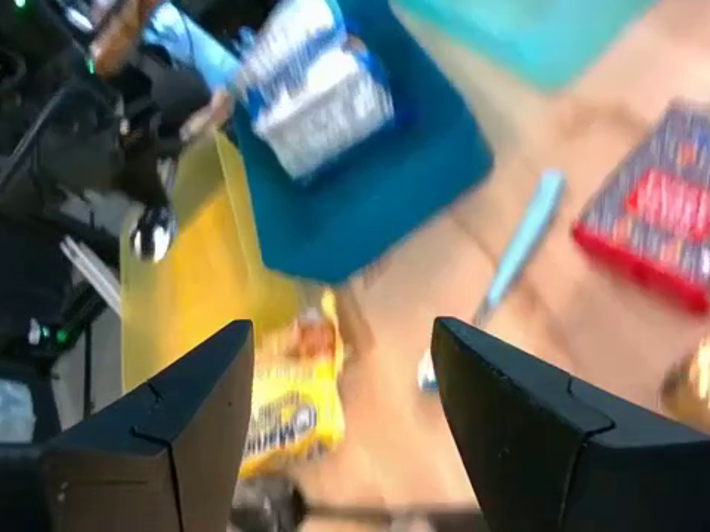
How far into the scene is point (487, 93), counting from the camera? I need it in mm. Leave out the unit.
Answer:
384
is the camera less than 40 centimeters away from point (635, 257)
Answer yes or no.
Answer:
Yes
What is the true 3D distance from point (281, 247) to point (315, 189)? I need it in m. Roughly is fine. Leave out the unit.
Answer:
0.10
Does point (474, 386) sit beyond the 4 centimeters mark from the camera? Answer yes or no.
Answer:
Yes
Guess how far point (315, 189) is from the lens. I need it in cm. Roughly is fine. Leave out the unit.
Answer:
47
